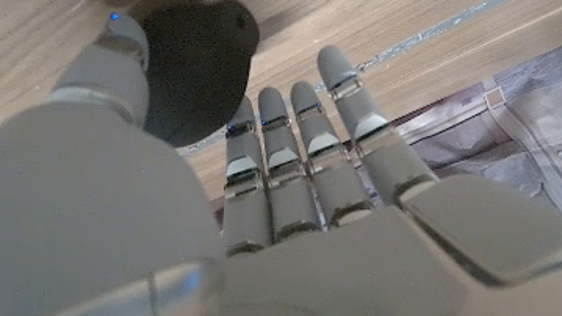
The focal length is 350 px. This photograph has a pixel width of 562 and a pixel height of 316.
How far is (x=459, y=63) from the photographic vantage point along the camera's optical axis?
0.386 meters

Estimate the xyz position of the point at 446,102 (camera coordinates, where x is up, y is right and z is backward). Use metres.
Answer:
(0.076, 0.245, -0.524)

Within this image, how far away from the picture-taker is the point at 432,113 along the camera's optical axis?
532 mm

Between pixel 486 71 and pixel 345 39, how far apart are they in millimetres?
320

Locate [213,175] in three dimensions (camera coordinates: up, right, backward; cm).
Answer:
(-2.1, -8.7, -45.0)

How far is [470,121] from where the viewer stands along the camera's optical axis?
0.519 metres

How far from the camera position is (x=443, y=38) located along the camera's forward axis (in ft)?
0.979

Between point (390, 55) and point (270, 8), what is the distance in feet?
0.496

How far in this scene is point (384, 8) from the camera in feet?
0.714

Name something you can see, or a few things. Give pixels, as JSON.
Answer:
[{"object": "black air blower", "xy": [191, 64]}]

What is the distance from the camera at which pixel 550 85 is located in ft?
1.682

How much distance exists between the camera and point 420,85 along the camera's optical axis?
0.407 meters

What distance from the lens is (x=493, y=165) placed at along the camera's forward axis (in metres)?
0.494

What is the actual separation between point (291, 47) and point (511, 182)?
0.414 meters
